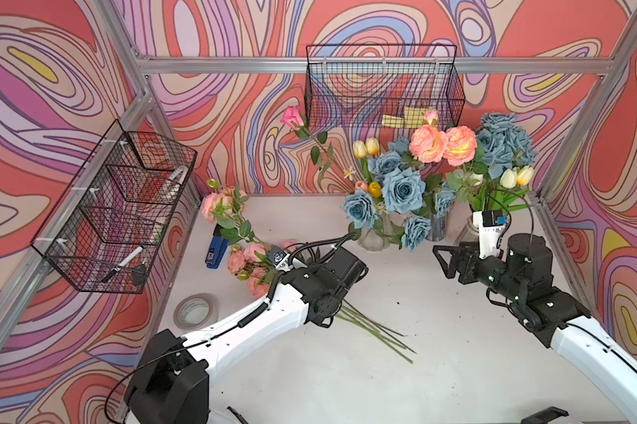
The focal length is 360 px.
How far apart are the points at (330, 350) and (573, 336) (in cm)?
54.5
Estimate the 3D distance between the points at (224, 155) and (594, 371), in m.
1.064
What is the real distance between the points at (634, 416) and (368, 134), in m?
0.887
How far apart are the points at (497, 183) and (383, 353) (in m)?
0.491
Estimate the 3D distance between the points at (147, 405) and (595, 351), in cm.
59.1
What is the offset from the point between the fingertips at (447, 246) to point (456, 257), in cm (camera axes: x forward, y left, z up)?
-9.8, 0.6, -1.7
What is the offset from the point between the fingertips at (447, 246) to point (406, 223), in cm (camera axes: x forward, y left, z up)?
-1.4, 9.0, 4.9
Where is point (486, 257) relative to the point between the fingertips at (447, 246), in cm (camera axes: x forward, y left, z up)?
-9.6, -5.1, -1.7
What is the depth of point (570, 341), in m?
0.524
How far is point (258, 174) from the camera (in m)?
1.200
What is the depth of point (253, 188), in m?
1.246
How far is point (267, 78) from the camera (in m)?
0.962
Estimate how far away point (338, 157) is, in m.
1.161
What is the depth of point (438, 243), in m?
1.100
